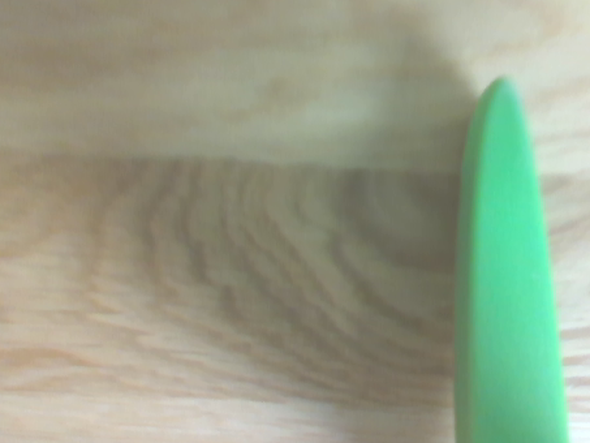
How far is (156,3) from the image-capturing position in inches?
6.31

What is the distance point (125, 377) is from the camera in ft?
0.560

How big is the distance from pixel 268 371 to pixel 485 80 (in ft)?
0.251

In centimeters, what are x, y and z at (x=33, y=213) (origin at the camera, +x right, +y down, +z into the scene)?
(-5.4, -0.2, 16.7)

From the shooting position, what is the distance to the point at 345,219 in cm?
16.5

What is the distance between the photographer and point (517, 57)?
0.526 ft

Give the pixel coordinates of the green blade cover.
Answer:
(507,305)

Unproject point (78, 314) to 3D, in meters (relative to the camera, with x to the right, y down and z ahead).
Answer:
(-0.045, 0.019, 0.169)

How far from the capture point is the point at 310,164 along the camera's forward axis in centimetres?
16.4

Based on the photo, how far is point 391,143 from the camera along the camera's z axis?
163mm

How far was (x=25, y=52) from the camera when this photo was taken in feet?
0.533

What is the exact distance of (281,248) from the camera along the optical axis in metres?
0.166

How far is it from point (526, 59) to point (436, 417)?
0.078 metres

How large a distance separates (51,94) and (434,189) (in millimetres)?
81

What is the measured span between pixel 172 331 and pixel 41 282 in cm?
2.9
